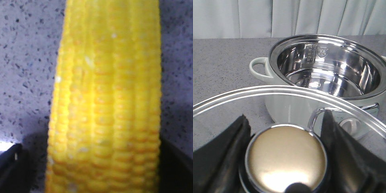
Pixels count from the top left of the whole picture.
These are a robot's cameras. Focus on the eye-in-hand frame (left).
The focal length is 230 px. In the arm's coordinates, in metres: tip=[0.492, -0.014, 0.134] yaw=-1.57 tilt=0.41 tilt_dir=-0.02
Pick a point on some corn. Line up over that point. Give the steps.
Corn: at (105, 106)
Spot straight below the gripper: (90, 158)
Gap right in the picture ≈ 0.006 m
Gap up in the picture ≈ 0.026 m
Picture right, in the arm's axes = (cos(yaw), sin(yaw)) = (cos(-1.57), sin(-1.57)) = (0.001, -1.000)
Picture up, in the arm's axes = (-sin(yaw), cos(yaw)) = (1.000, 0.001)
Move = gap right × picture right + gap up × picture up = 0.006 × (0.001, -1.000) + 0.026 × (1.000, 0.001) = (0.026, -0.006) m
Goal = tip + move = (0.492, -0.014) + (0.026, -0.006) = (0.518, -0.020) m
Length of the move = √(0.026² + (-0.006)²) = 0.027 m
Lined up before the move (within 0.02 m)? 0.027 ≥ 0.02, so no
